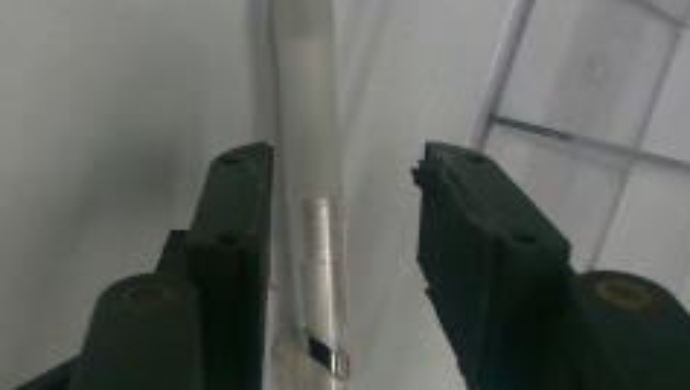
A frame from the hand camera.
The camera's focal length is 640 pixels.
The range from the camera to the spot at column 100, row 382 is 5 cm.
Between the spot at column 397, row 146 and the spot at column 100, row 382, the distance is 10 cm.
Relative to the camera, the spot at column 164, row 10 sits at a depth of 11 cm.
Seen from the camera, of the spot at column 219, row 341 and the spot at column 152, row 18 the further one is the spot at column 152, row 18.
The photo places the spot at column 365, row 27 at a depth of 13 cm.
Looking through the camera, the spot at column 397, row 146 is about 14 cm away.
